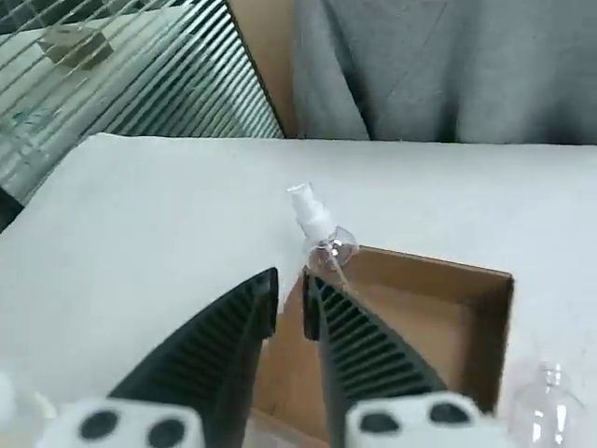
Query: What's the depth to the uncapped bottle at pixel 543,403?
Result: Approx. 29.4 cm.
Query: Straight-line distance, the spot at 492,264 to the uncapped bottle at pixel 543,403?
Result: Approx. 12.3 cm.
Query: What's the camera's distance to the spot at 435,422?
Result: Approx. 7.4 cm.
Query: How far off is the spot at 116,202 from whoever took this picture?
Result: Approx. 60.3 cm.
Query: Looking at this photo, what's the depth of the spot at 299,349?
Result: Approx. 37.0 cm.
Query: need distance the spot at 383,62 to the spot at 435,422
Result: Approx. 47.8 cm.
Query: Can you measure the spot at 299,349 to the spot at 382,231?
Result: Approx. 14.9 cm.
